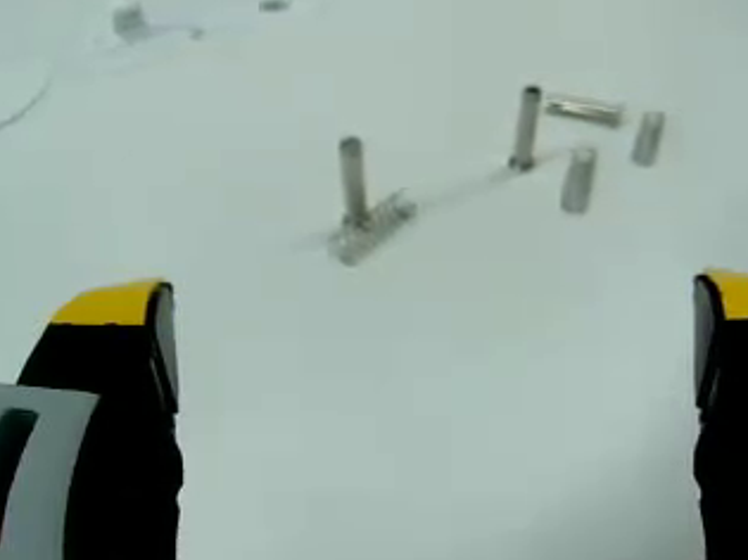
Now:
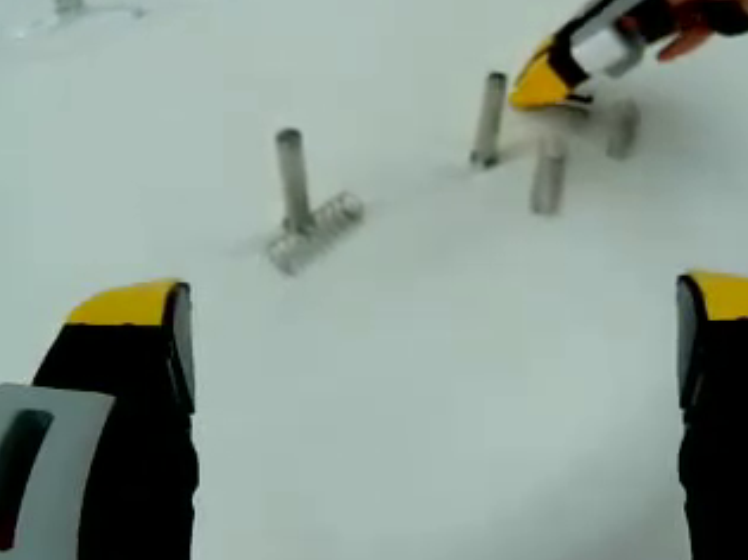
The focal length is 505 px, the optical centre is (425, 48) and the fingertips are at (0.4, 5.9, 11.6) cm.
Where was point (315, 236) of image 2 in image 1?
[372, 233]
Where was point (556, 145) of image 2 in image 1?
[587, 150]
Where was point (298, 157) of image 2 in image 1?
[358, 162]
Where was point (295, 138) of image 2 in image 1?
[356, 146]
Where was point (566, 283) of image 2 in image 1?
[595, 273]
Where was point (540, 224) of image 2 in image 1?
[575, 222]
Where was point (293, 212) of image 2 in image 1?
[353, 211]
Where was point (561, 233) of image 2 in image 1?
[595, 231]
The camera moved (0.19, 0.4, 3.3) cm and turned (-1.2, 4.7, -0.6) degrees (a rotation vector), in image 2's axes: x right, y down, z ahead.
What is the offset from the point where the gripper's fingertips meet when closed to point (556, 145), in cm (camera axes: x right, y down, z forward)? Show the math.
In image 1: (587, 150)
Lens distortion: too large to triangulate
Estimated depth ≈ 29.2 cm
Right of the camera ≈ 7.9 cm
Down from the camera ≈ 5.9 cm
From the fingertips = (right, down, depth) − fingertips = (7.9, 5.9, 29.2) − (0.4, 5.9, 11.6) = (7.5, 0.0, 17.6) cm
Would the fingertips close on that exact spot? no
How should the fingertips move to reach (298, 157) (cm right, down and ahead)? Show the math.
In image 1: (358, 162)
Lens distortion: too large to triangulate
Estimated depth ≈ 21.0 cm
Right of the camera ≈ -5.5 cm
Down from the camera ≈ 4.7 cm
From the fingertips = (right, down, depth) − fingertips = (-5.5, 4.7, 21.0) − (0.4, 5.9, 11.6) = (-5.9, -1.2, 9.4) cm
Would the fingertips close on that exact spot? no
